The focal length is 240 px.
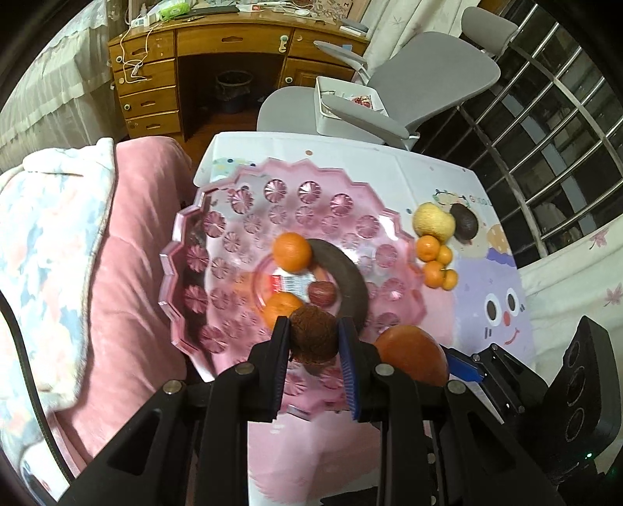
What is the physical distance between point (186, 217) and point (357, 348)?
206 millimetres

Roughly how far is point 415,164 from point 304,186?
311mm

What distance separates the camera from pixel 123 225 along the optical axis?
14.67 inches

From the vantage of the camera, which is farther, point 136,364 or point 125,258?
point 125,258

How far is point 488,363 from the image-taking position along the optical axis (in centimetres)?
13.8

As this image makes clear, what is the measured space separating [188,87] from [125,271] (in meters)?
1.14

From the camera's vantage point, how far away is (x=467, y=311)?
0.35 m

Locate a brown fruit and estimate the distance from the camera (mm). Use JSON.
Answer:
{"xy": [314, 334], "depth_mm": 115}

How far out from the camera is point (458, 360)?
14.9cm

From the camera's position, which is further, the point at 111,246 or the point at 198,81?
the point at 198,81

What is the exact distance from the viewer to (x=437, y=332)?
0.32 meters

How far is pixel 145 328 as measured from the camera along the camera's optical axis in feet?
1.19

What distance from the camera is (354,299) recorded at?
0.842ft

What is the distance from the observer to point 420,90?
0.52 meters

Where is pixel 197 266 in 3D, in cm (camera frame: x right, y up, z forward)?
(-11.4, -0.2, 22.6)

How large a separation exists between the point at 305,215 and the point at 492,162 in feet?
2.41

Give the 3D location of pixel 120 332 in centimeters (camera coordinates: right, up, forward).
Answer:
(-33.8, -12.0, 31.5)

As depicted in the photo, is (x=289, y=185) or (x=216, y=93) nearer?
(x=289, y=185)

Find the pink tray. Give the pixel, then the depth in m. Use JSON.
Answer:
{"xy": [183, 249], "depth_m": 0.213}
